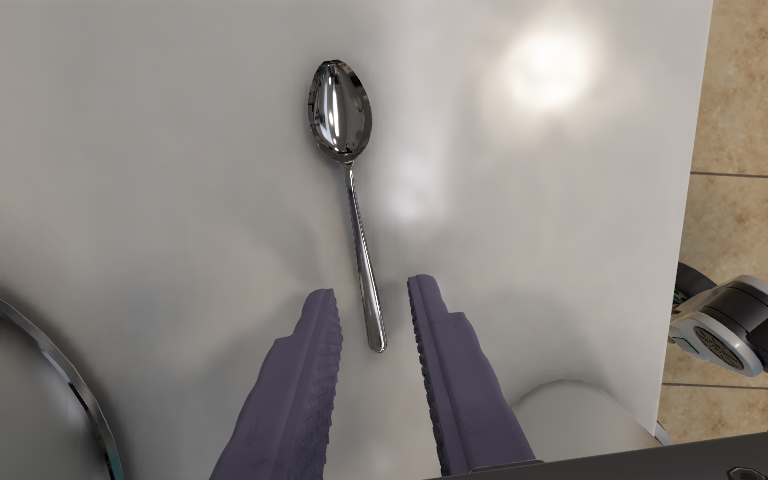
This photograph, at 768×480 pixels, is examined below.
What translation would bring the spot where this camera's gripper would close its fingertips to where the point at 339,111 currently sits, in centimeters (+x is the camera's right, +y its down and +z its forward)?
(-1.7, -8.9, 2.0)

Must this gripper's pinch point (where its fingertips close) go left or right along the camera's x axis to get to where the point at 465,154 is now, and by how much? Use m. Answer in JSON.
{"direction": "right", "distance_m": 0.043}

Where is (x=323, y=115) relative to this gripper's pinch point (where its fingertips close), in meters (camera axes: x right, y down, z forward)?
(-0.024, -0.086, 0.018)

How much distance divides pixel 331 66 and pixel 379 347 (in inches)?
5.29

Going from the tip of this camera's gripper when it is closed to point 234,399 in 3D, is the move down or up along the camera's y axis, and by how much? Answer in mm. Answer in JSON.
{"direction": "down", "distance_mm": 52}

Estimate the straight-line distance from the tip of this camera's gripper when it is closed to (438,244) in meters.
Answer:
0.051

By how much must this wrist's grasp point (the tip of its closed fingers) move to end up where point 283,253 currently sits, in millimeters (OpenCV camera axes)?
(-45, -22, 31)

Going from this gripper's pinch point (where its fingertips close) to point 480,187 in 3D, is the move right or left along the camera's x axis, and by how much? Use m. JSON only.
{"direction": "right", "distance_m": 0.050}

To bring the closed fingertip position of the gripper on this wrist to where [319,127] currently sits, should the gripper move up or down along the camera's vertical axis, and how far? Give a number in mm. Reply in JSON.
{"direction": "up", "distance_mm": 81}

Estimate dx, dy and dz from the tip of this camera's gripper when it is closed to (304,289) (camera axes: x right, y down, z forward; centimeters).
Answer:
(-3.5, -0.5, 3.3)

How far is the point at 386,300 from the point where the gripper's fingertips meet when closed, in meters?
0.035

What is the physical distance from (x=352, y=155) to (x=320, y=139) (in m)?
0.016

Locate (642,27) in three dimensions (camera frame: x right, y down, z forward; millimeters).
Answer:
(119, -98, 225)

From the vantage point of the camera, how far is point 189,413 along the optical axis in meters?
0.247

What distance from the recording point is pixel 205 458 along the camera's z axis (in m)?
0.251

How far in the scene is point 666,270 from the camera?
0.240m

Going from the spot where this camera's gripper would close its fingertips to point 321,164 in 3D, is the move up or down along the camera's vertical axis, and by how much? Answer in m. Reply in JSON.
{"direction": "up", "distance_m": 0.065}

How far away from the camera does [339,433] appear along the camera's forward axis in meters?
0.250

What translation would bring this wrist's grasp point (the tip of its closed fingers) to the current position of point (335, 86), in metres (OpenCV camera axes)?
(-0.018, -0.099, 0.016)
